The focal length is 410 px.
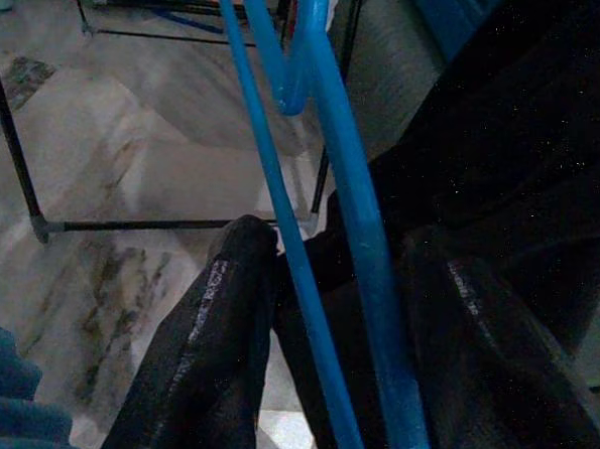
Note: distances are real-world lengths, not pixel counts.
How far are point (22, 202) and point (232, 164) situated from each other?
0.418 m

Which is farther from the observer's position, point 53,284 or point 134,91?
point 134,91

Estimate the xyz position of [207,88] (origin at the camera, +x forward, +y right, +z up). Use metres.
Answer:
(1.028, -0.235, 0.348)

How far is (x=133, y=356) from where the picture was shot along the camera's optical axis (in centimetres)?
69.4

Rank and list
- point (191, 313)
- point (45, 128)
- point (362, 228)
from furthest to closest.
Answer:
point (45, 128) → point (362, 228) → point (191, 313)

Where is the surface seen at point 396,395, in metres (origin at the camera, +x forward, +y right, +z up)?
(0.080, 0.019, -0.034)

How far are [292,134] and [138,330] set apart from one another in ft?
1.879

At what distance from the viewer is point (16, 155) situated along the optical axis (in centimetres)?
66.3

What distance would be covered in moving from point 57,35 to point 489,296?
3.978ft

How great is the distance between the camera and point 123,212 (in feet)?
2.687

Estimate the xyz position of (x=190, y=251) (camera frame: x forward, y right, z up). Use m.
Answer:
(0.804, -0.216, -0.052)

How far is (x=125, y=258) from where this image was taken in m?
0.776

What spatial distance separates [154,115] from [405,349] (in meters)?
0.982

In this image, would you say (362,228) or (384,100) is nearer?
(362,228)

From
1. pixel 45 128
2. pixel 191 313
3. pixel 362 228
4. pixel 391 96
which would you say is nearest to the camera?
pixel 191 313

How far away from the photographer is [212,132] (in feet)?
3.159

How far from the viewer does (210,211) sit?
2.815ft

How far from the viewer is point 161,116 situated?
3.127 feet

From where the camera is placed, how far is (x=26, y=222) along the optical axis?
2.503 ft

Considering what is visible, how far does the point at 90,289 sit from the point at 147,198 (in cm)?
21.3

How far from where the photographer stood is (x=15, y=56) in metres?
0.931

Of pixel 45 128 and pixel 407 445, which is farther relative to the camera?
pixel 45 128

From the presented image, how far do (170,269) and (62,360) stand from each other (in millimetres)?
229
